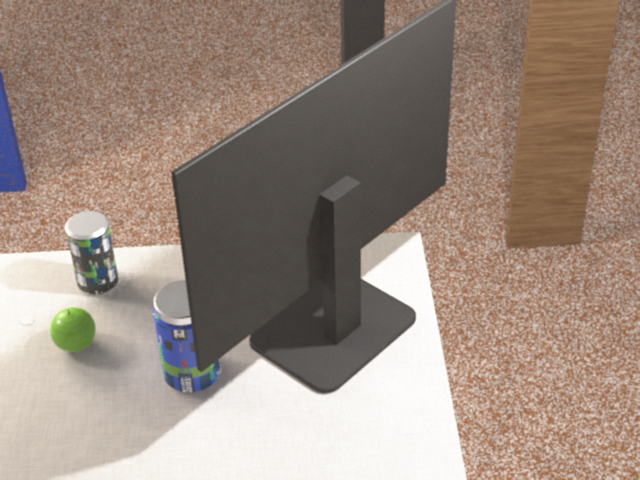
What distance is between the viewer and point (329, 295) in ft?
5.482

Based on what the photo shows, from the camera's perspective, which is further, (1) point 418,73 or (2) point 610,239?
(2) point 610,239

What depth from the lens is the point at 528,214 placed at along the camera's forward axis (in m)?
2.981

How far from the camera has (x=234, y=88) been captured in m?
3.671

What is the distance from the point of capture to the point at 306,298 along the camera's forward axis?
5.916 ft

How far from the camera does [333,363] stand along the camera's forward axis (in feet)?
5.567

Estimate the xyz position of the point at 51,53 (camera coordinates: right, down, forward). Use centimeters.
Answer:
(-88.6, -61.5, 385.8)

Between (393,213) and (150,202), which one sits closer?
(393,213)

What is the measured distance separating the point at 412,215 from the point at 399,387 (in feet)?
5.021

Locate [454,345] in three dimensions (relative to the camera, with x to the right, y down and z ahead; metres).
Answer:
(0.321, 0.252, 2.793)

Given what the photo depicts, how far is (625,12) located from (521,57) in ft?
1.558

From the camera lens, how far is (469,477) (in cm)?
249.4

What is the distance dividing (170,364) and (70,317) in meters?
0.181

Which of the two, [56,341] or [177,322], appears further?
[56,341]

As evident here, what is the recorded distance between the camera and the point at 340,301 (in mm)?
1678

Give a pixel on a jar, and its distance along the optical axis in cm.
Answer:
(179, 341), 160.0 cm

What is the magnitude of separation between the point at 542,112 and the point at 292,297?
1.342m

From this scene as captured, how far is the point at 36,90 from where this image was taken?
3.689 meters

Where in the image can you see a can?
(92,252)
